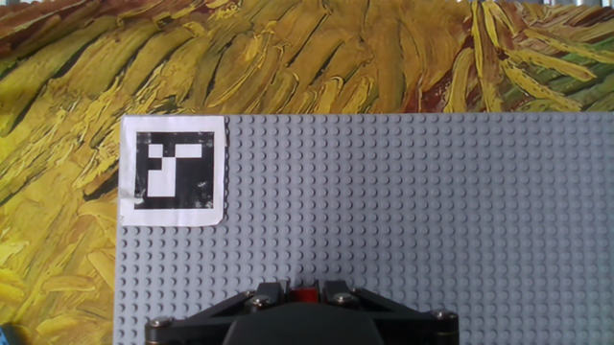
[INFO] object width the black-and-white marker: 6.6 centimeters.
